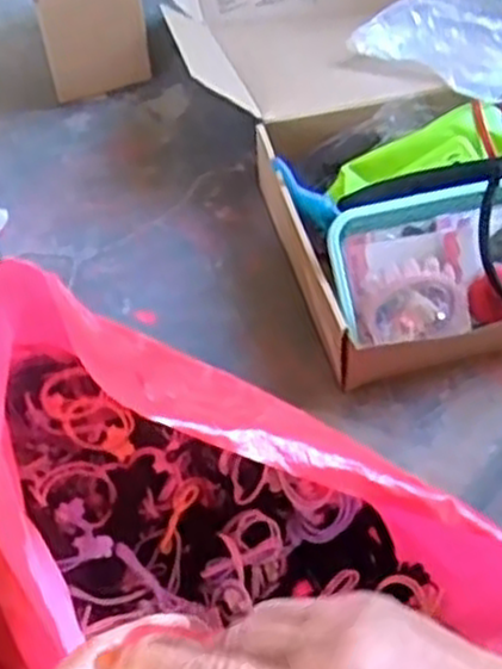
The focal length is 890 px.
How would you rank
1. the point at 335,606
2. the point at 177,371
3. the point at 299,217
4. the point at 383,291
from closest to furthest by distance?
the point at 335,606
the point at 177,371
the point at 383,291
the point at 299,217

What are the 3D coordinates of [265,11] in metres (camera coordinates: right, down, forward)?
(0.018, -0.398, 1.097)

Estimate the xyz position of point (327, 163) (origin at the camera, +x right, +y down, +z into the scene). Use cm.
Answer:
(7.5, -16.7, 87.4)

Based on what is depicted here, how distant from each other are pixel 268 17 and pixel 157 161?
0.28 metres

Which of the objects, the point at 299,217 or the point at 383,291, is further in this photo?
the point at 299,217

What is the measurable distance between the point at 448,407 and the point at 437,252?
0.431ft

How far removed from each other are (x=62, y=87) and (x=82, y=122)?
0.141ft

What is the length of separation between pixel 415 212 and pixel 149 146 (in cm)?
31.6

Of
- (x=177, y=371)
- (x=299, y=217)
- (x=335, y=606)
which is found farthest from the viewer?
(x=299, y=217)

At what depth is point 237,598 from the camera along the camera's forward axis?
56.0cm

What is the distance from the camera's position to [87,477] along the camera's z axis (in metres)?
0.61

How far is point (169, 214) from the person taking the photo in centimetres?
90.2

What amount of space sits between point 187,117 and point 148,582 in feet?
1.95

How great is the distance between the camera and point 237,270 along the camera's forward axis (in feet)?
2.81

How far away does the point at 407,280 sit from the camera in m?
0.73

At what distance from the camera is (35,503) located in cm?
57.4

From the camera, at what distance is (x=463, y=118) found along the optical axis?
83.5 centimetres

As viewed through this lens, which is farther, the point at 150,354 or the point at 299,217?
the point at 299,217

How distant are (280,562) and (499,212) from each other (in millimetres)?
369

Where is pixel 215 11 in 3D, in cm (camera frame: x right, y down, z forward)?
(-4.3, -39.3, 108.4)

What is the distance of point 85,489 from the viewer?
0.61 m

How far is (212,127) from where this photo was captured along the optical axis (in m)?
0.99
